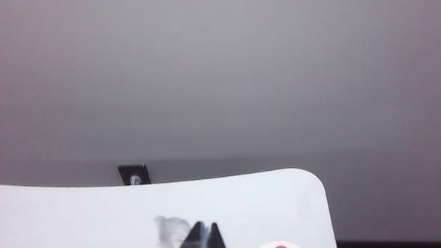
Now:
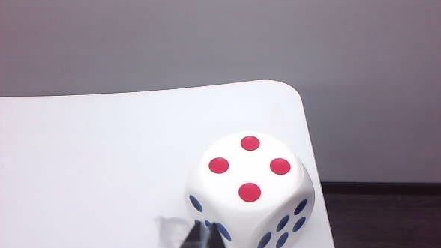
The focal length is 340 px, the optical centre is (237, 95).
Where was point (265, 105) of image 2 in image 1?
[292, 196]
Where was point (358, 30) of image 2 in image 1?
[377, 105]
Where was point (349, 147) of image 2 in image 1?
[378, 209]
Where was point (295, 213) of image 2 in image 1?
out of view
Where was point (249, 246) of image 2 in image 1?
out of view
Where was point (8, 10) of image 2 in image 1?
[71, 96]
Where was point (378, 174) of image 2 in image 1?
[410, 236]
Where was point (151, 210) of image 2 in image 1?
out of view
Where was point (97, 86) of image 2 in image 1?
[142, 156]
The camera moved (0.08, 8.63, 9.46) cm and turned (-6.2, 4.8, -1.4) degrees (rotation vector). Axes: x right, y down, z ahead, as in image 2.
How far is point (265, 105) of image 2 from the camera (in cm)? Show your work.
Same point in image 1: (292, 196)
Lens distortion: small
With the camera's turn undone = (292, 196) rotated by (6.2, -4.8, 1.4) degrees = (260, 157)
Shift in y = 157 − 105 = 52 px
Pixels from centre = 157 − 95 = 62 px
Depth = (focal length × move down − pixels from centre × move ahead) ÷ shift = (340 × 8.63 − 62 × 9.46) ÷ 52 = (2934.2 − 586.52) ÷ 52 = 2347.68 ÷ 52 = 45.1 cm
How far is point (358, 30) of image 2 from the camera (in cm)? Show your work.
Same point in image 1: (377, 105)
Lens distortion: small
With the camera's turn undone = (377, 105) rotated by (6.2, -4.8, 1.4) degrees = (345, 71)
Shift in y = 71 − 30 = 41 px
Pixels from centre = 71 − 95 = -24 px
Depth = (focal length × move down − pixels from centre × move ahead) ÷ shift = (340 × 8.63 − (-24) × 9.46) ÷ 41 = (2934.2 − (-227.04)) ÷ 41 = 3161.24 ÷ 41 = 77.1 cm
